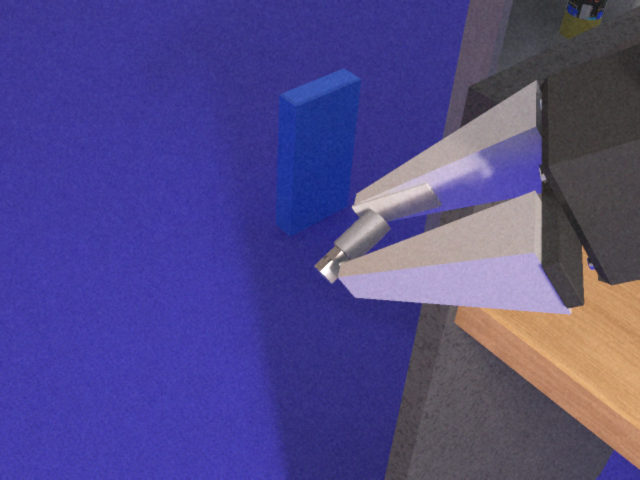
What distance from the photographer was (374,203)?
0.313 meters

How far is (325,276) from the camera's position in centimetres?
30.6

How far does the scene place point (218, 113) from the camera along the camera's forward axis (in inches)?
81.22

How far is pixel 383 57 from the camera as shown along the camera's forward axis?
2333 millimetres

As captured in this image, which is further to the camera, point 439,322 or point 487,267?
point 439,322

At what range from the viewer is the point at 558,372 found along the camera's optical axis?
44.1cm

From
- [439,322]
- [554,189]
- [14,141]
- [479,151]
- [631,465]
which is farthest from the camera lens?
[14,141]

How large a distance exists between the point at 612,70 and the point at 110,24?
233.8 cm

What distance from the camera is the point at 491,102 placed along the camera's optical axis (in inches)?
15.05

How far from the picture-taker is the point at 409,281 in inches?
10.81

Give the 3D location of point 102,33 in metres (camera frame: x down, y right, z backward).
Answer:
(-0.618, -0.650, -2.341)

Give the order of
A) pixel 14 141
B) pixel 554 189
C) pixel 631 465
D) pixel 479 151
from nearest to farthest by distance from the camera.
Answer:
pixel 554 189, pixel 479 151, pixel 631 465, pixel 14 141

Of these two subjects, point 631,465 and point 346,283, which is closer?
point 346,283

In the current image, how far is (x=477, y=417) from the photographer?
647mm

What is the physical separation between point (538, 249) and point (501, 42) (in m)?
0.928

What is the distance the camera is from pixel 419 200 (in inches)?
12.09

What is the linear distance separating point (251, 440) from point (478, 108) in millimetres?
1049

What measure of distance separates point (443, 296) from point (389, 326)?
1.285 meters

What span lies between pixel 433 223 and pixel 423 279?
131.4 centimetres

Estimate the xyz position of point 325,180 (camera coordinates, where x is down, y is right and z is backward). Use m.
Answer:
(-0.128, 0.012, -1.690)

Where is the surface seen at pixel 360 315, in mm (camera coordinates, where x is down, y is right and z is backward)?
(151, 81, -1563)

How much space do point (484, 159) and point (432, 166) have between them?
21 millimetres
